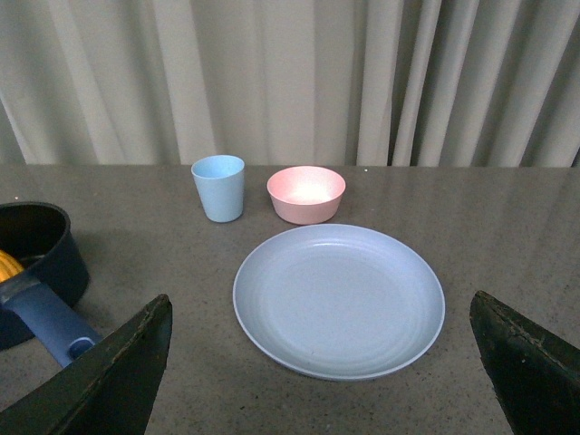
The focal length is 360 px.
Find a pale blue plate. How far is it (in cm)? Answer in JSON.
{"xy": [337, 300], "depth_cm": 40.6}
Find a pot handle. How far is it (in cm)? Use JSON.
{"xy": [41, 317], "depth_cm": 28.8}
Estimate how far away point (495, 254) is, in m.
0.480
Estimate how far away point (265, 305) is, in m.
0.400
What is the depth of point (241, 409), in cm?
31.0
